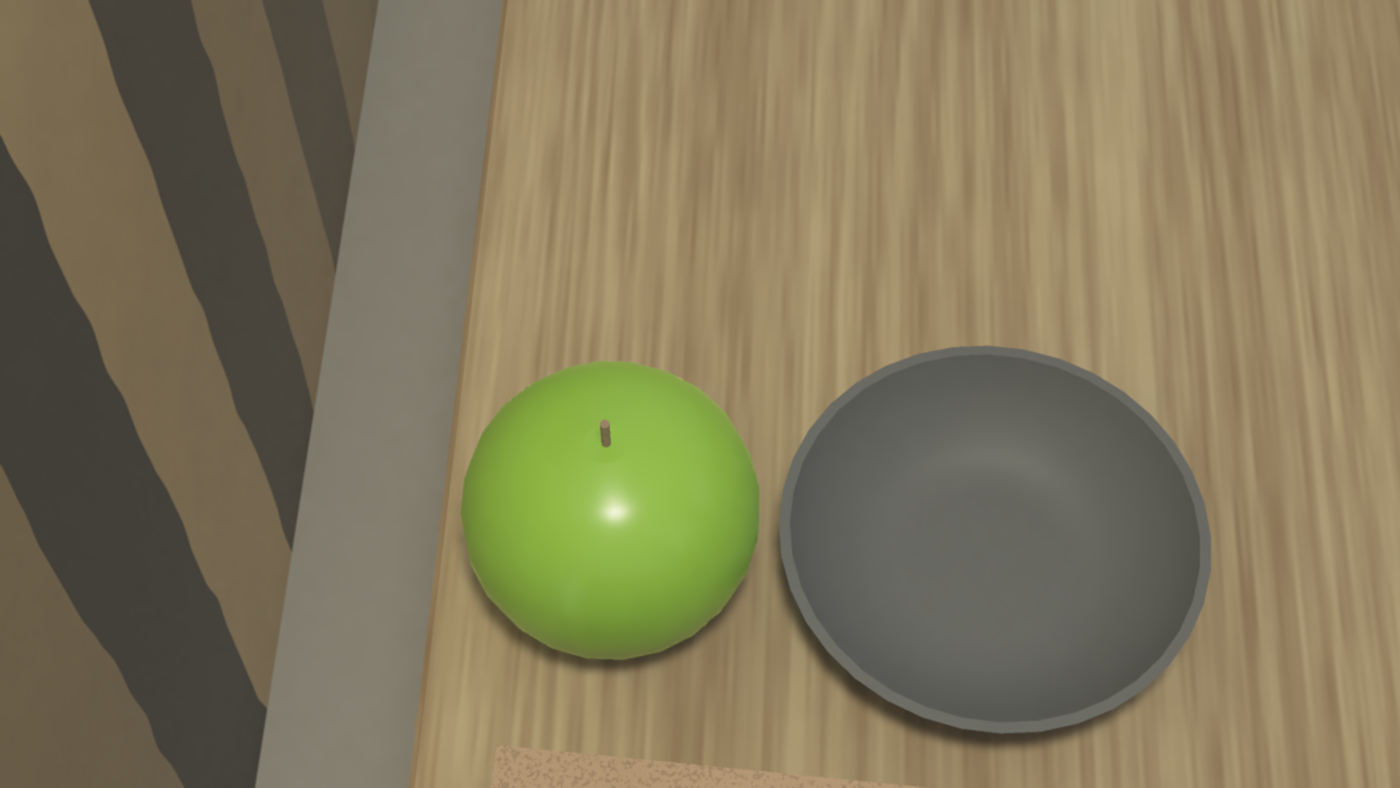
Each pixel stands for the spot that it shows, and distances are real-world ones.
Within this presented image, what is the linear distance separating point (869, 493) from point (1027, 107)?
0.156 metres

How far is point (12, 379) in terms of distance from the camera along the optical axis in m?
0.847

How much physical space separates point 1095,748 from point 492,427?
7.33 inches

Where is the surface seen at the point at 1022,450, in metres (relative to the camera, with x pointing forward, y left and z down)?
(0.629, -0.094, 0.016)

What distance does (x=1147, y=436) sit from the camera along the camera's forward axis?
0.610 metres

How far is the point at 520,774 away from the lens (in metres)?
0.509

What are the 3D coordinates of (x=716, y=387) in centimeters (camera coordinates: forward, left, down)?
(64.8, -0.5, -0.2)

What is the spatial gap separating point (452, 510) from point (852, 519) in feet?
0.380

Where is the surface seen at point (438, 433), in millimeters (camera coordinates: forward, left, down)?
(1432, 173, 26)

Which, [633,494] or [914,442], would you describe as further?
[914,442]

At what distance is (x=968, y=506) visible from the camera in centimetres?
62.4

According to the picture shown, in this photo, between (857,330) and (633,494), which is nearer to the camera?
(633,494)

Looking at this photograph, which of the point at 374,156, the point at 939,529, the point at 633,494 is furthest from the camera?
the point at 374,156

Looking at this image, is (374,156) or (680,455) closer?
(680,455)

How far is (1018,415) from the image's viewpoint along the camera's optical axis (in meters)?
0.628

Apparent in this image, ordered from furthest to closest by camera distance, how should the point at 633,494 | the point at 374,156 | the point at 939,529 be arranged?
the point at 374,156 > the point at 939,529 > the point at 633,494

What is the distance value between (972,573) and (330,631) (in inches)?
32.07

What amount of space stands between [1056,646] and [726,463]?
0.112m

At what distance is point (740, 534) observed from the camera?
1.857ft

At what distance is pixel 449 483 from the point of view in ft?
2.075

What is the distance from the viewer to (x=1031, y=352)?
62.1 cm

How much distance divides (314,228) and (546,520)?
903 mm

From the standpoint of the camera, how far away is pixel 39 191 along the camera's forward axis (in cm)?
87.0
